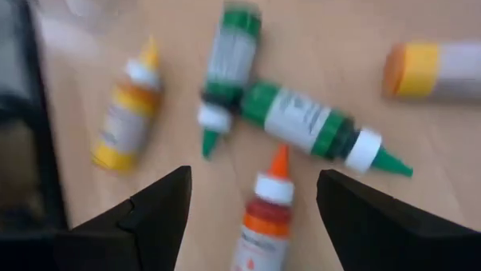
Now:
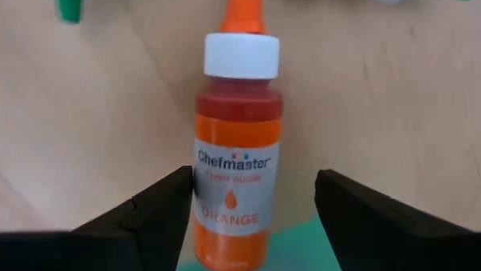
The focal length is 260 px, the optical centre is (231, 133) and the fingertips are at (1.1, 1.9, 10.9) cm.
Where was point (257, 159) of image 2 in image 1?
[270, 243]
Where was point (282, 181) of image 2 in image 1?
[290, 265]
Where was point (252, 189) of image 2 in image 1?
[265, 261]
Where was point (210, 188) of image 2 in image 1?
[242, 254]
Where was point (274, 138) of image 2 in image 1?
[284, 233]
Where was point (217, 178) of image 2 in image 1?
[246, 249]
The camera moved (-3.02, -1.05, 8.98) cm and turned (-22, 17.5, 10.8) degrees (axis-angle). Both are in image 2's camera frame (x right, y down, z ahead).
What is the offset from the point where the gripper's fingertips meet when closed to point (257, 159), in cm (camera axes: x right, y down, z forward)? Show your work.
Same point in image 1: (270, 243)
Lens distortion: small
Without the rotation = (270, 243) rotated by (22, -17.5, -10.8) degrees = (199, 136)
Disparity in x = 199 - 257 = -58 px
Pixels from centre = 199 - 231 = -32 px
Depth = (focal length * move right - pixels from centre * move ahead) / disparity = (260 * (-3.02) - (-32) * 8.98) / (-58) = (-785.2 - (-287.36)) / (-58) = -497.84 / (-58) = 8.6 cm
Right of the camera = (x - centre x) * depth / focal length = (257 - 231) * 8.6 / 260 = 0.9 cm
Down from the camera = (y - centre y) * depth / focal length = (159 - 133) * 8.6 / 260 = 0.9 cm
Offset = (right, down, depth) - fingertips = (0.9, 0.9, 8.6) - (1.1, 1.9, 10.9) = (-0.2, -1.0, -2.3) cm
Between the fingers? maybe
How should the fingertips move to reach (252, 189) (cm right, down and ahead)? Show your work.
Same point in image 1: (265, 261)
Lens distortion: small
Without the rotation = (265, 261) rotated by (22, -17.5, -10.8) degrees = (197, 151)
Disparity in x = 197 - 252 = -55 px
Pixels from centre = 197 - 231 = -34 px
Depth = (focal length * move right - pixels from centre * move ahead) / disparity = (260 * (-3.02) - (-34) * 8.98) / (-55) = (-785.2 - (-305.32)) / (-55) = -479.88 / (-55) = 8.7 cm
Right of the camera = (x - centre x) * depth / focal length = (252 - 231) * 8.7 / 260 = 0.7 cm
Down from the camera = (y - centre y) * depth / focal length = (189 - 133) * 8.7 / 260 = 1.9 cm
Offset = (right, down, depth) - fingertips = (0.7, 1.9, 8.7) - (1.1, 1.9, 10.9) = (-0.4, 0.0, -2.2) cm
Between the fingers? yes
